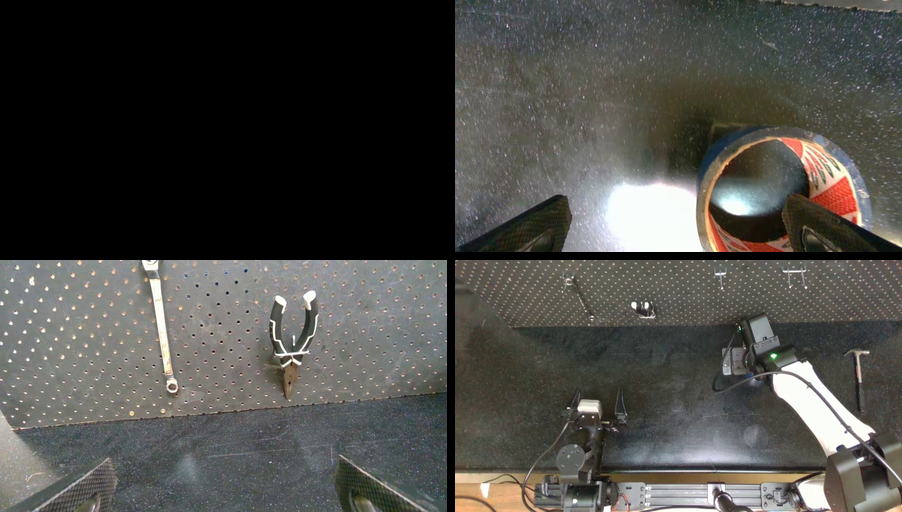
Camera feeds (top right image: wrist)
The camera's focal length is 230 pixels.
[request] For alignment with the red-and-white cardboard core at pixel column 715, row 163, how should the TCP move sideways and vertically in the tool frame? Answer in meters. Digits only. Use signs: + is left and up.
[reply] [-0.018, 0.004]
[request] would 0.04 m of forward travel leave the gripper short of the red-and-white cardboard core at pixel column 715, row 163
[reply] Nope.
